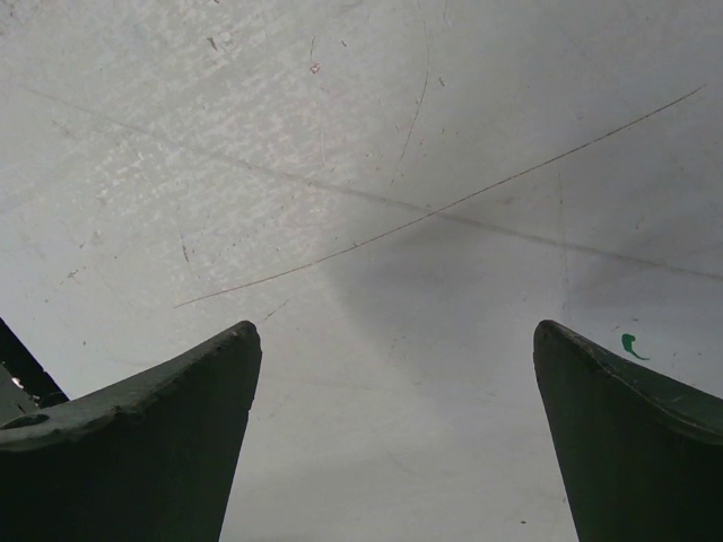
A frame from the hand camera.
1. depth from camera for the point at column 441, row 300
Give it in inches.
6.5
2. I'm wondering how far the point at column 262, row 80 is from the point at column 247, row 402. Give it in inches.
3.8
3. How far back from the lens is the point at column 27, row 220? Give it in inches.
8.0
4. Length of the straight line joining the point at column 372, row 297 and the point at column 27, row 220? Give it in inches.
5.6
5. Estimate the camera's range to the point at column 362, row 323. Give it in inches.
7.1
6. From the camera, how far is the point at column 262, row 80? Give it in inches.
5.9
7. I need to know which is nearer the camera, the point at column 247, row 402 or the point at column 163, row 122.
point at column 247, row 402
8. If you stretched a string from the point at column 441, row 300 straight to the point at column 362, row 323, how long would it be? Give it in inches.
1.2
